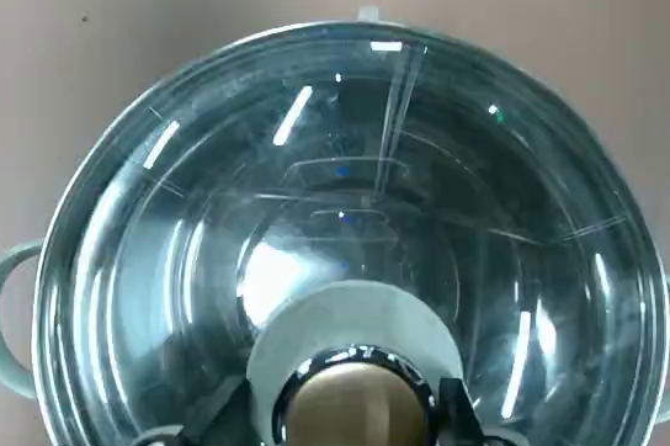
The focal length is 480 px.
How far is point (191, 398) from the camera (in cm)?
21.6
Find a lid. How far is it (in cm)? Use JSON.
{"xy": [315, 155], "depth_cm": 21.9}
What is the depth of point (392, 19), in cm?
30.4
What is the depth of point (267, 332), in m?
0.147
